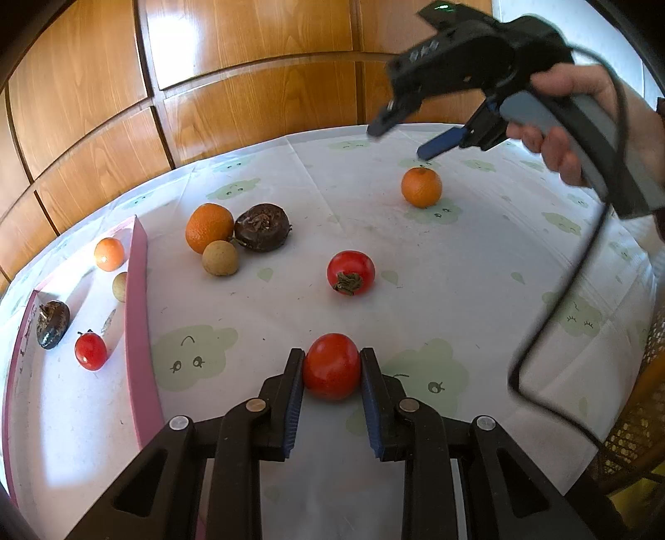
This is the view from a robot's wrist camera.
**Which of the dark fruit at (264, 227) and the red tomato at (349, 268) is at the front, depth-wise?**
The red tomato

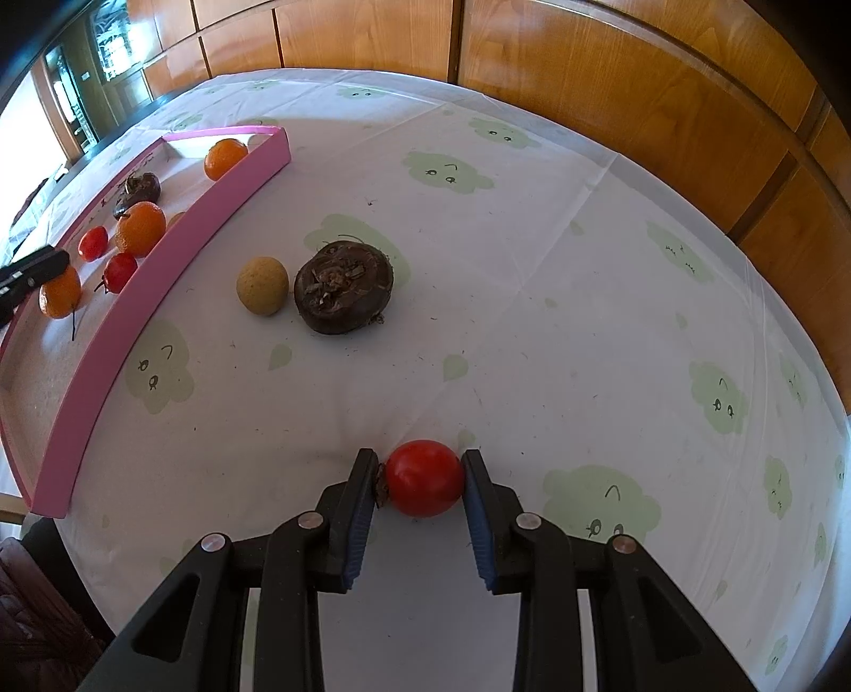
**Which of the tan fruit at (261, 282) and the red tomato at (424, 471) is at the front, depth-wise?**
The red tomato

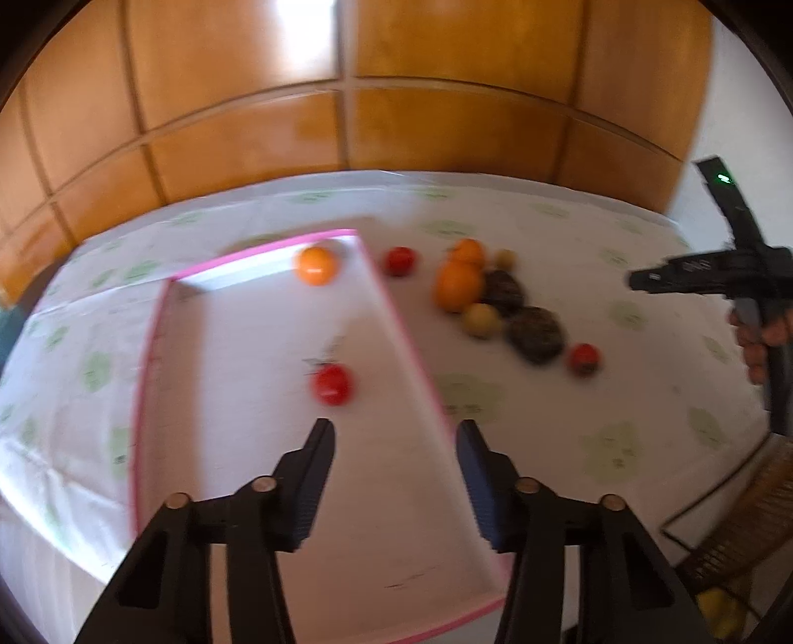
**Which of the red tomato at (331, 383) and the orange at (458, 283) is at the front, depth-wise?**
The red tomato

